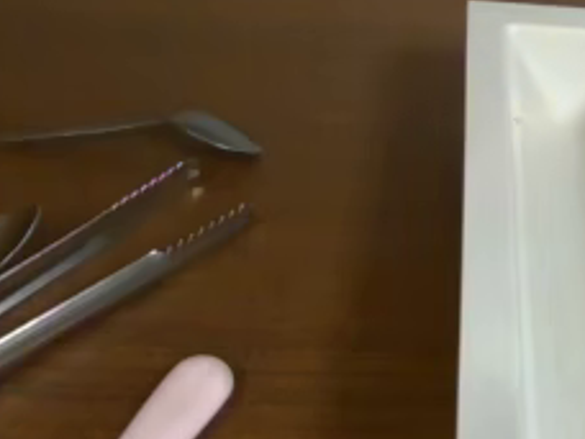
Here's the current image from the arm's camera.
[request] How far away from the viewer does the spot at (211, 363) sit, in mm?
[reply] 298 mm
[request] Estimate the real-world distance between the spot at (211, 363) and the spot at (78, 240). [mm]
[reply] 90 mm
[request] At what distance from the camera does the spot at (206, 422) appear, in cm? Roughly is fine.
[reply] 28 cm
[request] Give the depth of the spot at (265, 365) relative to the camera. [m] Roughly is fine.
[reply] 0.30 m
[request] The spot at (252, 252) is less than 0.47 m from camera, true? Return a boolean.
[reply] True
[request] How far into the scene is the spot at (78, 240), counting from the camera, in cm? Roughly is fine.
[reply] 35 cm
